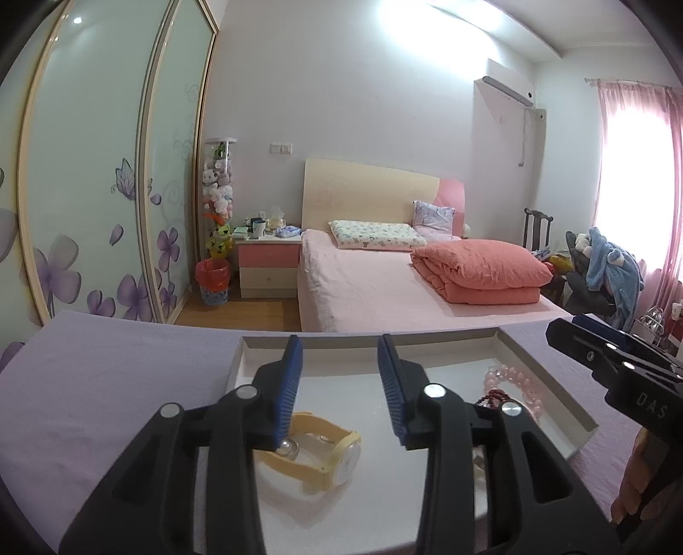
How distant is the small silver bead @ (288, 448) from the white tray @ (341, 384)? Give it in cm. 9.5 centimetres
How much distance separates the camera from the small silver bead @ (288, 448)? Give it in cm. 16.1 centimetres
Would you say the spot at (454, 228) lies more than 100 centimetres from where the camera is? Yes
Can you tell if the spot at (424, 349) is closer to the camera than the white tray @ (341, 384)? No
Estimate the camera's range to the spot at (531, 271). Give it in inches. 43.5 inches
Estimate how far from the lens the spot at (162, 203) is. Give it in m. 1.256 metres
